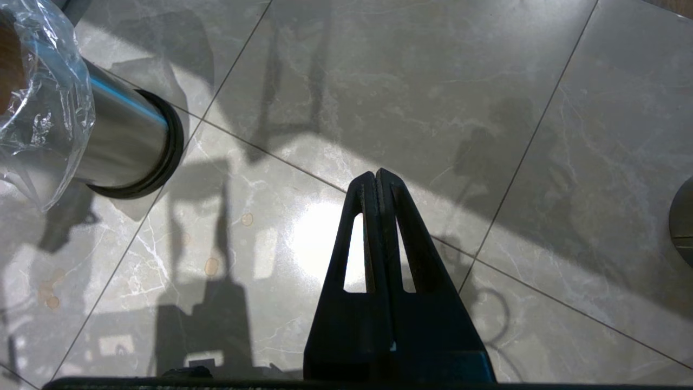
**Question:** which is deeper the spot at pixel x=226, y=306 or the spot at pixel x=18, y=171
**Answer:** spot at pixel x=226, y=306

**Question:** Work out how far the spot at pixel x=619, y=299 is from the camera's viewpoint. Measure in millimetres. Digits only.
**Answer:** 593

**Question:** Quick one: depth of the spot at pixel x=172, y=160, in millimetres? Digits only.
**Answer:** 675

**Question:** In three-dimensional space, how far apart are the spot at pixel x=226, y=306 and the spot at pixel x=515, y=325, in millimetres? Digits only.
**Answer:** 514

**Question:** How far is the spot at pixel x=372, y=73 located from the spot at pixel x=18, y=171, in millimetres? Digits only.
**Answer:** 562

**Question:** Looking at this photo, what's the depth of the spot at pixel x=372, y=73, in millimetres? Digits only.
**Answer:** 679

